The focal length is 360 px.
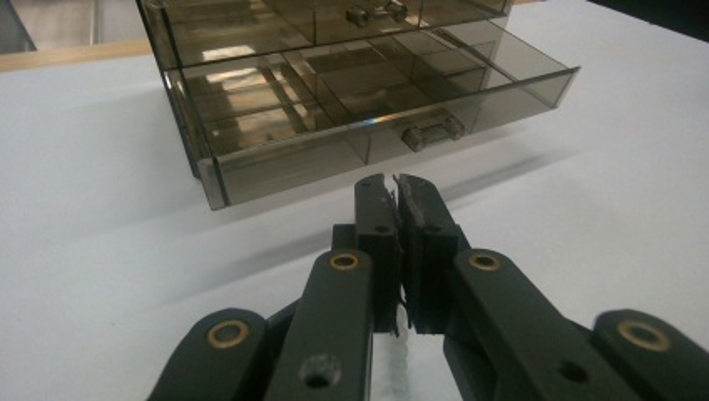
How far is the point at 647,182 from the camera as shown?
0.808 ft

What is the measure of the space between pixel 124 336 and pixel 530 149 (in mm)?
272

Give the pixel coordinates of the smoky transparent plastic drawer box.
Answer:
(335, 82)

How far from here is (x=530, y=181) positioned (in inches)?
9.46

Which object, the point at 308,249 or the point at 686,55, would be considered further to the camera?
the point at 686,55

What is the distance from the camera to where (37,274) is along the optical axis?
170 millimetres

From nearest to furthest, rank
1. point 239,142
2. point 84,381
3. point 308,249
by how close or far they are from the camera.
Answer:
point 84,381 → point 308,249 → point 239,142

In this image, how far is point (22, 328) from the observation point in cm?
15.2

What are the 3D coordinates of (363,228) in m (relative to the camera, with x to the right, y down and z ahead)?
(0.002, 0.006, 0.084)

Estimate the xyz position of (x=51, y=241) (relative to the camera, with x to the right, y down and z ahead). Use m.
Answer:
(-0.156, 0.021, 0.184)

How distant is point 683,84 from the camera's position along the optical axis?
1.223 ft

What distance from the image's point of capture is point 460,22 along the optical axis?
23.8cm

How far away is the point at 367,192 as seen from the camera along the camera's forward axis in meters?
0.103

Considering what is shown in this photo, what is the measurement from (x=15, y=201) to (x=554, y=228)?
308 mm

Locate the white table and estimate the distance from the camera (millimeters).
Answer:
(101,218), 198 millimeters

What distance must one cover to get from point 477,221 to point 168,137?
8.43 inches

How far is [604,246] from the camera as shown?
0.662 ft

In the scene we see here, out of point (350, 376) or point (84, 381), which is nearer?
point (350, 376)

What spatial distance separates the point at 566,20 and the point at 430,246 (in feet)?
1.815
